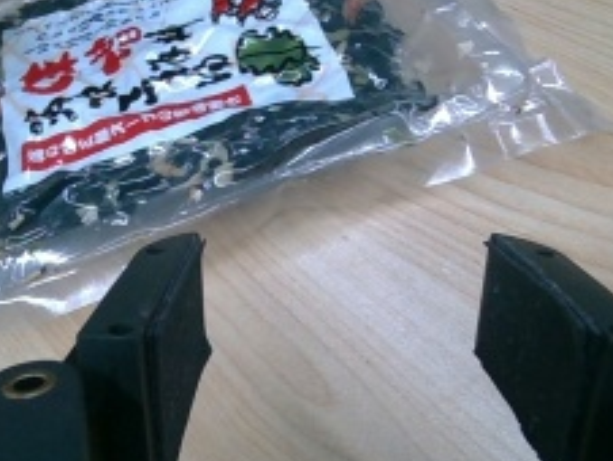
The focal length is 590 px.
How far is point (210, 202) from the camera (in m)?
0.18
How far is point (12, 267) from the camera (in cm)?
18.1
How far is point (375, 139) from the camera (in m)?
0.19
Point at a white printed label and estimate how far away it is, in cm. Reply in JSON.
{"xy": [139, 66], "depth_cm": 21.2}
